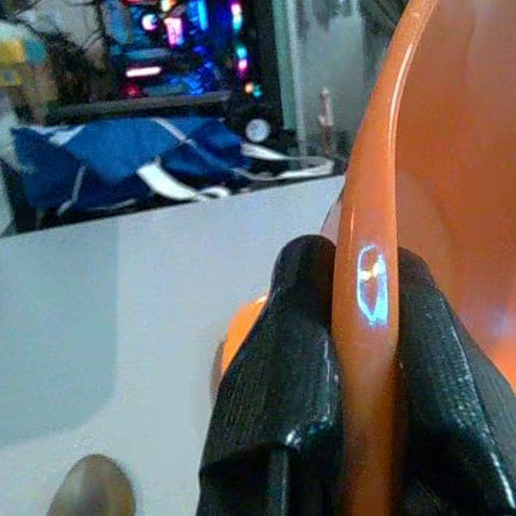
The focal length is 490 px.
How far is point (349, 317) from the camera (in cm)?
6.6
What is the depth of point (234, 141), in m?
0.906
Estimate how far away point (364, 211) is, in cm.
7.3
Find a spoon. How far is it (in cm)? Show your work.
Pixel: (89, 494)
Edges: (60, 485), (132, 485)
Size in pixels = 132 - 60 = 72 px
True size ≈ 4.2 cm
Depth = focal length × true size / size in pixels = 490 × 4.2 / 72 = 28.6 cm
